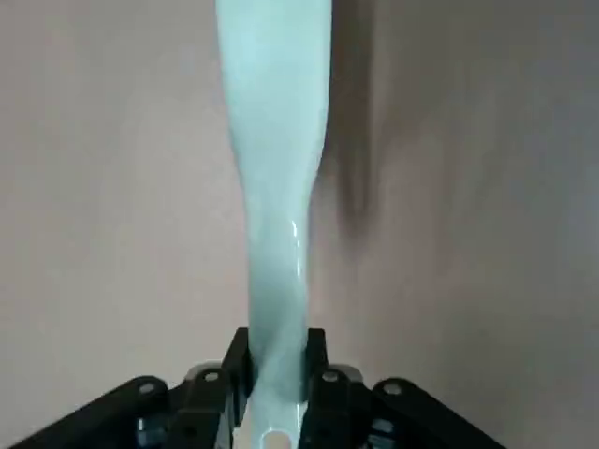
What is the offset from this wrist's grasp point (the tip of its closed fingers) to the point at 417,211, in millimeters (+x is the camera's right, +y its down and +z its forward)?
(83, -62, 76)

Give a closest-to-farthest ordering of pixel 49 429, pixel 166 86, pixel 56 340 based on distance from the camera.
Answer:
pixel 49 429, pixel 166 86, pixel 56 340

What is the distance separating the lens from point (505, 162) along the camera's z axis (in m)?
0.21

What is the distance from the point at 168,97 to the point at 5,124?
0.11 meters

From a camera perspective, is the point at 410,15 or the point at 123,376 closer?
the point at 410,15

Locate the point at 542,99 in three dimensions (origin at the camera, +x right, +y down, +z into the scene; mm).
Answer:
(131, -71, 196)

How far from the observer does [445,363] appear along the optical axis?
289mm

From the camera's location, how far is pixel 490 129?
20.5 centimetres

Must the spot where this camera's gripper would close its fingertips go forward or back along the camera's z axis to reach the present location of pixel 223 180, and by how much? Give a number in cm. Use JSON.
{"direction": "forward", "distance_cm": 7.9}

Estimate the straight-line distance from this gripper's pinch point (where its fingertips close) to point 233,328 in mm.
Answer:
147

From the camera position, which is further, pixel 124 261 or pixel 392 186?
pixel 124 261

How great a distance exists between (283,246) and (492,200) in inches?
6.28

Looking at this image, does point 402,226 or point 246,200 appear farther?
point 402,226

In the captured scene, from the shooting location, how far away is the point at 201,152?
0.23m

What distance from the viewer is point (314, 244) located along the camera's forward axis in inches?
9.85

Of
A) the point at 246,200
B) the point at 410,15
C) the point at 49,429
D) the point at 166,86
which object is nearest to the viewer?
the point at 49,429

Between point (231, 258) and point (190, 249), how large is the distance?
1.20 inches

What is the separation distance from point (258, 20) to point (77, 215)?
215 millimetres

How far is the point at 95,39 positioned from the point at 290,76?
0.15 m

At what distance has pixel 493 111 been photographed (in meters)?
0.20

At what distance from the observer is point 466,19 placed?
0.18m

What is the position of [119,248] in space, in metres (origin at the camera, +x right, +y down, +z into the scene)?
(-0.134, 0.014, 0.267)

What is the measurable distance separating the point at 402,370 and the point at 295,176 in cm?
23.4

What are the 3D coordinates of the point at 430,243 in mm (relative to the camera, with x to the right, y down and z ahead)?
(86, 9, 241)

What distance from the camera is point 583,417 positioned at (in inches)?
11.84

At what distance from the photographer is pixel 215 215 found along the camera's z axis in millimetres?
247

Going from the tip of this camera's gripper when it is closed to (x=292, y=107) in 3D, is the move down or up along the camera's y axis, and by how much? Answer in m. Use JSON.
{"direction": "up", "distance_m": 0.091}
